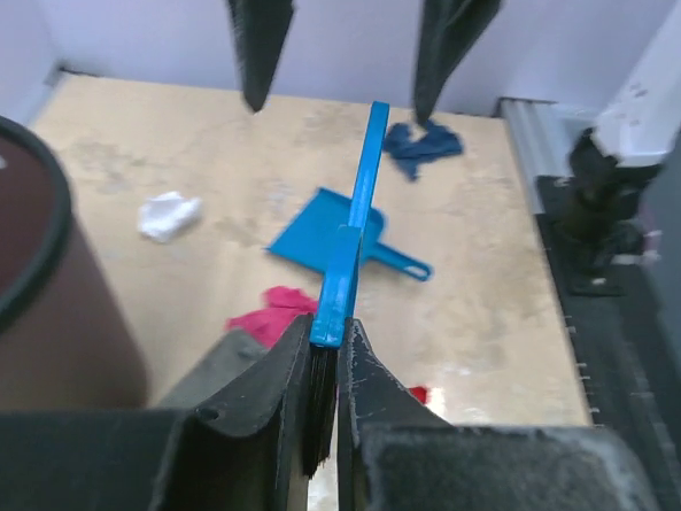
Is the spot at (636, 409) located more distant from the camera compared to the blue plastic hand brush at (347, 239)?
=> yep
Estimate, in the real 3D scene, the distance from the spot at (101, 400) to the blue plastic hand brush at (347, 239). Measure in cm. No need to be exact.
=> The spot at (101, 400) and the blue plastic hand brush at (347, 239) are 28 cm apart.
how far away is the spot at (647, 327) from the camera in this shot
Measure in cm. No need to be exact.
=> The spot at (647, 327) has a depth from the camera of 50 cm.
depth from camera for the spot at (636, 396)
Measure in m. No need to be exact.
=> The spot at (636, 396) sits 0.45 m from the camera.
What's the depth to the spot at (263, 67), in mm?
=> From the lens, the spot at (263, 67) is about 215 mm away.
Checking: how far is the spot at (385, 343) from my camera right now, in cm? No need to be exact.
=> From the viewpoint of this photo, the spot at (385, 343) is 47 cm away.
